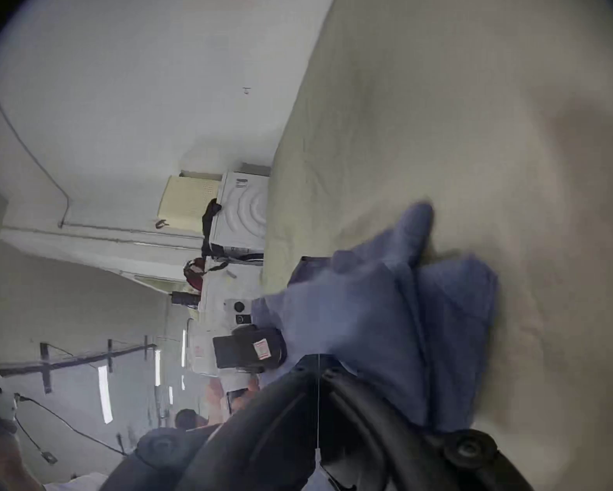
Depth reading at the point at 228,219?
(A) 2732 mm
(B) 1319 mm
B
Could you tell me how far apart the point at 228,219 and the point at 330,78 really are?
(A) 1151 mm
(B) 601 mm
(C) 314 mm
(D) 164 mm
A
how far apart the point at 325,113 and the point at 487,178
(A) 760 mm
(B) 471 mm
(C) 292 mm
C
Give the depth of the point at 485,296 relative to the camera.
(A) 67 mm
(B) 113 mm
A
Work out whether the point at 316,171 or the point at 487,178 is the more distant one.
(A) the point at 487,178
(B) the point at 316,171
B
